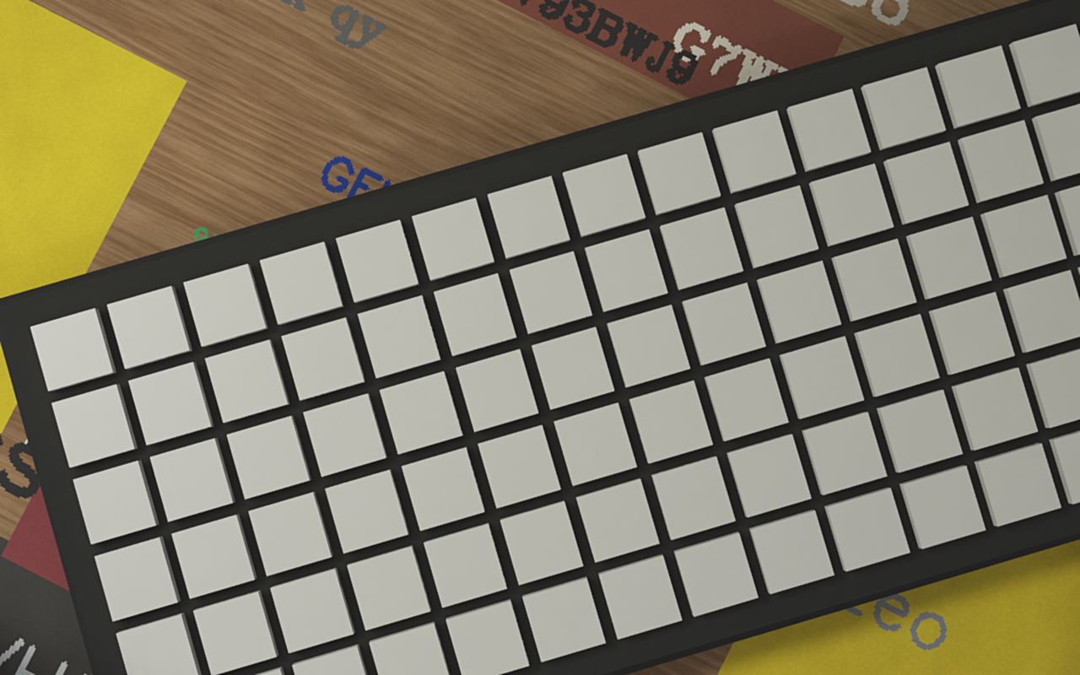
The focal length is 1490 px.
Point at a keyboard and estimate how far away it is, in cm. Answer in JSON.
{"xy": [589, 382], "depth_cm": 35.9}
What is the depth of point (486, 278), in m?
0.359
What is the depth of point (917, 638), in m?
0.374
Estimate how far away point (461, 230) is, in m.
0.360
